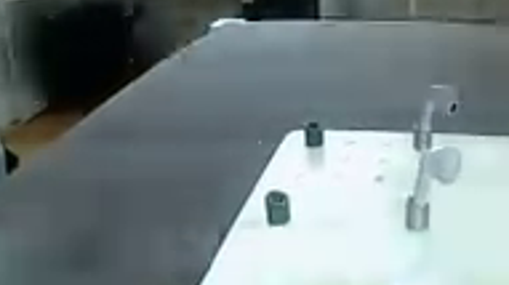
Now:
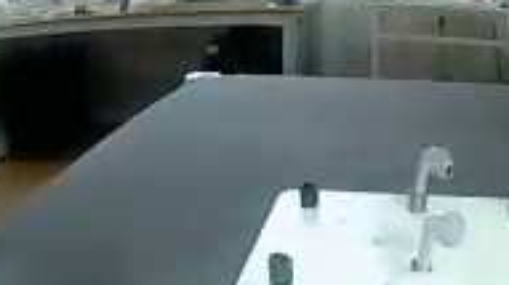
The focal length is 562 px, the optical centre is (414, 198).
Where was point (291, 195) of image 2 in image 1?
[297, 136]
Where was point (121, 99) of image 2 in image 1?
[157, 50]
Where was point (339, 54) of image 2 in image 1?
[377, 0]
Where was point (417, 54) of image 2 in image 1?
out of view
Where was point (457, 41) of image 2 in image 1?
out of view
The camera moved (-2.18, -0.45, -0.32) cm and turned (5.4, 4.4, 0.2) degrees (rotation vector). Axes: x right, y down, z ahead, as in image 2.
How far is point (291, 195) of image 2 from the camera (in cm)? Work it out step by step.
In image 1: (297, 136)
Lens distortion: small
With the camera's turn undone = (297, 136) rotated by (-5.4, -4.4, -0.2) degrees = (252, 189)
Shift in x = 252 − 291 = -39 px
Pixels from centre = 252 − 414 = -162 px
Depth = (focal length × move right − pixels from centre × move ahead) ÷ shift = (562 × (-2.18) − (-162) × (-0.32)) ÷ (-39) = (-1225.16 − 51.84) ÷ (-39) = -1277 ÷ (-39) = 32.7 cm
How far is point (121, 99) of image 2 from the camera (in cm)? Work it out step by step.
In image 1: (157, 50)
Lens distortion: too large to triangulate
Estimated depth ≈ 272.8 cm
